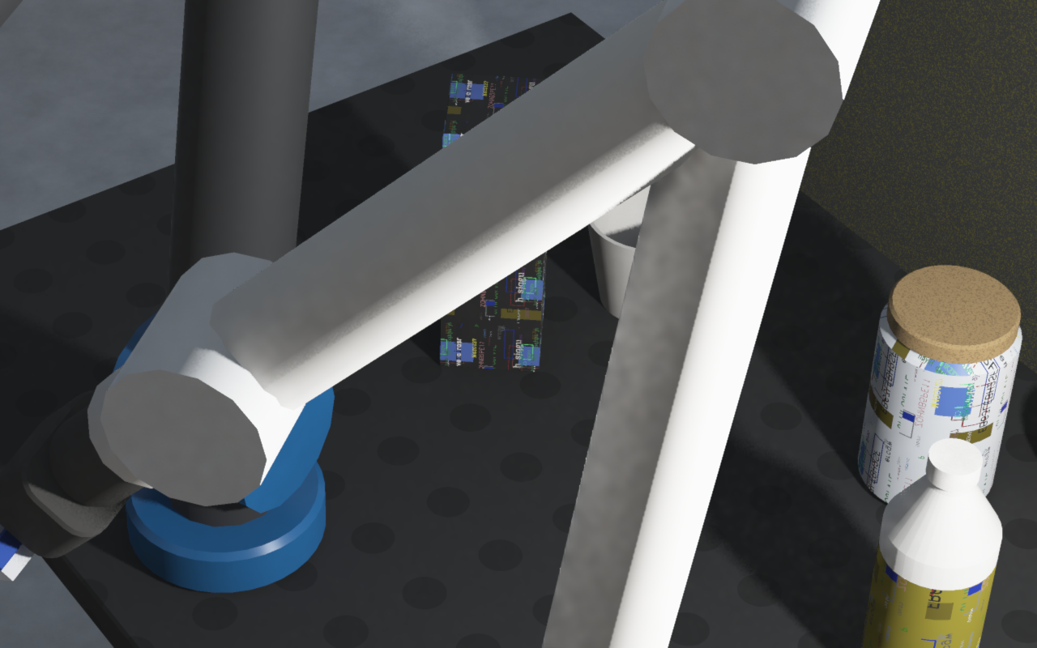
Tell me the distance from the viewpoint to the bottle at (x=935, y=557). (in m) 1.43 meters
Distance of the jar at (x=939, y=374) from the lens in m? 1.56 meters
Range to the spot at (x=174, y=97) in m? 3.00 meters
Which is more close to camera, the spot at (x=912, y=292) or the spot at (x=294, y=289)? The spot at (x=294, y=289)
